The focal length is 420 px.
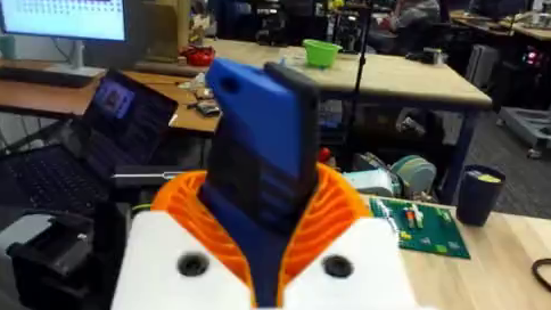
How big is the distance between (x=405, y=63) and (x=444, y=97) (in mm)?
686

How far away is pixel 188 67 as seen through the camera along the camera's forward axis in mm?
2072

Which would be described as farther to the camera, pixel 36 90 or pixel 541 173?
pixel 541 173

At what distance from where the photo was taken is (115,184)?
0.918 feet

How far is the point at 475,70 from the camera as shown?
4.348 m

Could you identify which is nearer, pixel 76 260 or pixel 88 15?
pixel 76 260

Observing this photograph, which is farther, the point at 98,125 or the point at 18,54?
the point at 18,54

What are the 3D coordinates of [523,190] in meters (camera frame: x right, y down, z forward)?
(1.577, 0.229, 2.737)

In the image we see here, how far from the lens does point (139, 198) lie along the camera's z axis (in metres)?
0.291

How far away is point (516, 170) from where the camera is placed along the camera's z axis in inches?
119.35

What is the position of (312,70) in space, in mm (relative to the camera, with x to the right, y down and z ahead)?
(196, -455, 2243)

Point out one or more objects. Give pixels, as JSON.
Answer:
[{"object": "handle", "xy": [256, 138]}]

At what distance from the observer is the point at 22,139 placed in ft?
8.332

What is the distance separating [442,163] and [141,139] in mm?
1929

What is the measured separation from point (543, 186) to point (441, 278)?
2639 millimetres

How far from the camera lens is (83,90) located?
5.477ft

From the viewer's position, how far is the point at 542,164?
10.361ft

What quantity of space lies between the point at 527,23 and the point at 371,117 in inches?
112.04
